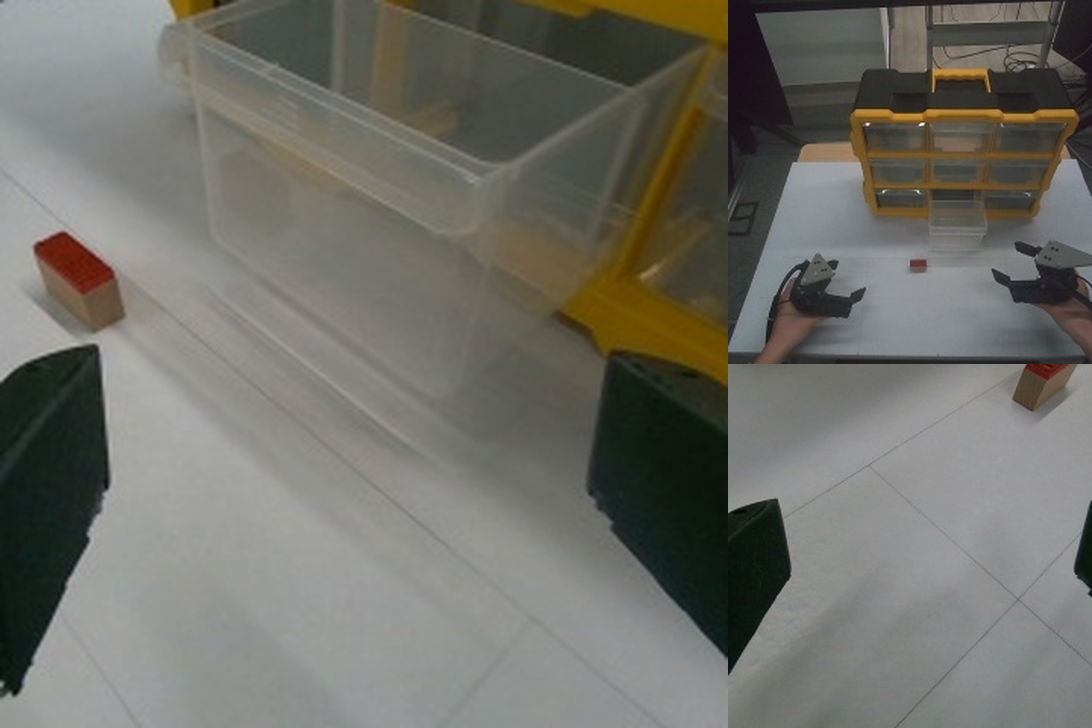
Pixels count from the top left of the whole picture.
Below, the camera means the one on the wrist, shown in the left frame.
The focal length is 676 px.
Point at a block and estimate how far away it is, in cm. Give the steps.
Position in the image: (79, 280)
Endpoints: (41, 242), (120, 321)
Span in pixels = √((120 − 41)² + (321 − 242)²) = 112 px
Real span ≈ 4.2 cm
Distance = focal length × real span / span in pixels = 676 × 4.2 / 112 = 25.4 cm
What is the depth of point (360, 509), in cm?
20.5
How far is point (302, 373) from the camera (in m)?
0.244
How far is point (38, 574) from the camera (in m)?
0.075
